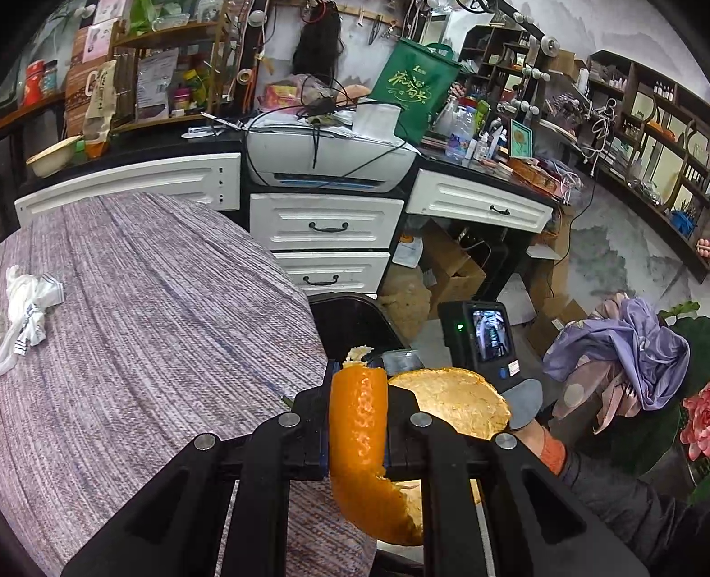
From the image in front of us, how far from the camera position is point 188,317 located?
0.207 metres

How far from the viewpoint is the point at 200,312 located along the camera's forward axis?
0.704 ft

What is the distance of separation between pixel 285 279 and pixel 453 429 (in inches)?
8.80

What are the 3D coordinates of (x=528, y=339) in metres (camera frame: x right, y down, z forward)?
(0.998, 0.287, 1.348)

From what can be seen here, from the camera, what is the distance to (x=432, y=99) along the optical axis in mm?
630

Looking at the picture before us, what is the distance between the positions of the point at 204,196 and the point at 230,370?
543mm

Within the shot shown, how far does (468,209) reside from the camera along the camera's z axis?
2.839 feet

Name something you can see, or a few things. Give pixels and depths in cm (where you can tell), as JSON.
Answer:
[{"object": "crumpled white wrapper", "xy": [26, 310]}, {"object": "printer", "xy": [328, 159], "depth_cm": 57.7}, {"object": "black bin", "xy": [355, 319], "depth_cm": 54.1}, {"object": "purple-grey woven cloth", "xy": [152, 310], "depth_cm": 20.0}]

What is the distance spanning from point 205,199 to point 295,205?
23.2cm

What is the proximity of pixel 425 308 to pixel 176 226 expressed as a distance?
3.118 feet

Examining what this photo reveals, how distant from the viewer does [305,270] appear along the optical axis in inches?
32.03

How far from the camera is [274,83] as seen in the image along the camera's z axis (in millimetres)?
598

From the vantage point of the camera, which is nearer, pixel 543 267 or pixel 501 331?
pixel 501 331

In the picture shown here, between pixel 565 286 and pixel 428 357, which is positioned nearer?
pixel 428 357

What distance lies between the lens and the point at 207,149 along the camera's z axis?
504 mm

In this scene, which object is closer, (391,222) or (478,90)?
(391,222)

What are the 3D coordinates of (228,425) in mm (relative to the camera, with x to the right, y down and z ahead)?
(-83, 89, 152)

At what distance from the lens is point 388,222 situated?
2.641 feet
